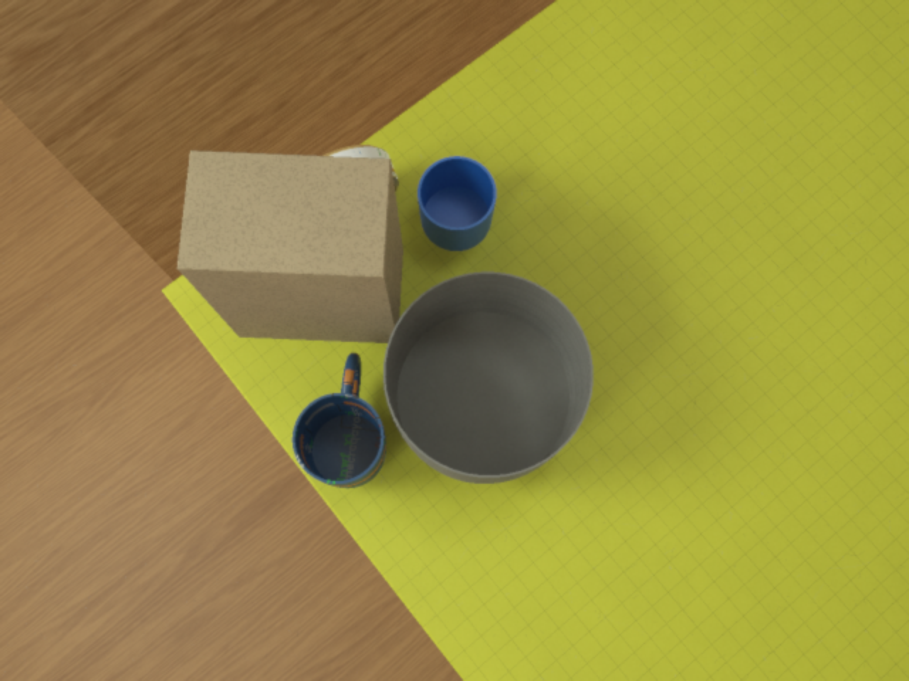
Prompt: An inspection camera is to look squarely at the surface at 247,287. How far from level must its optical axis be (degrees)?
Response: 0°

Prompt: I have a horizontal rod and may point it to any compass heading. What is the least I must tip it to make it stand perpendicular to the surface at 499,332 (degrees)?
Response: 90°

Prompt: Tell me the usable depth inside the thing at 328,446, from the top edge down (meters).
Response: 0.079 metres

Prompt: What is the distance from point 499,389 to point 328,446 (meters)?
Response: 0.157 metres

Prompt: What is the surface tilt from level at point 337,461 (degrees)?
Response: 0°

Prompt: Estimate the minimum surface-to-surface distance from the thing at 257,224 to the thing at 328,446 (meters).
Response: 0.020 metres

